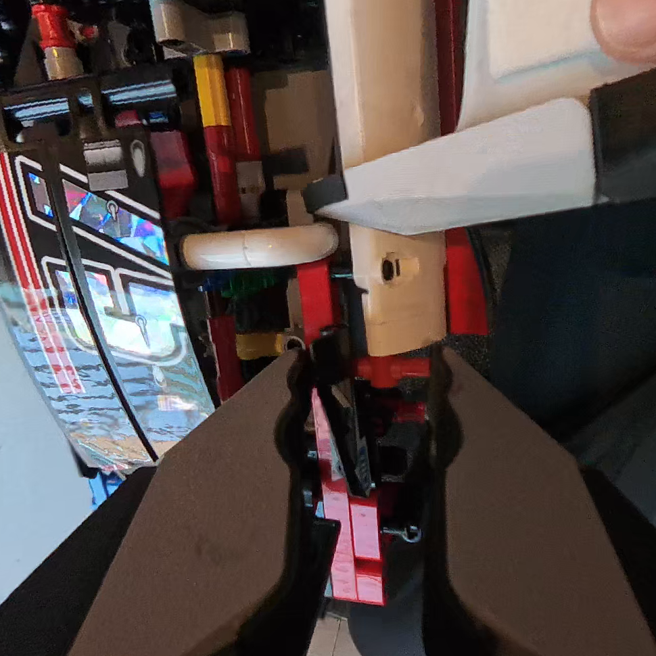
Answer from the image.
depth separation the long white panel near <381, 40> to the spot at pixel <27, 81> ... 2.9 centimetres
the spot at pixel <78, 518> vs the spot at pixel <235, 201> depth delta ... 11.8 centimetres
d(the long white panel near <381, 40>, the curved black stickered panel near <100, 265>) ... 7.7 centimetres
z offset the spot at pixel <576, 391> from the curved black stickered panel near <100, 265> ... 25.4 centimetres
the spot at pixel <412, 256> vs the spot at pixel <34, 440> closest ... the spot at pixel <412, 256>
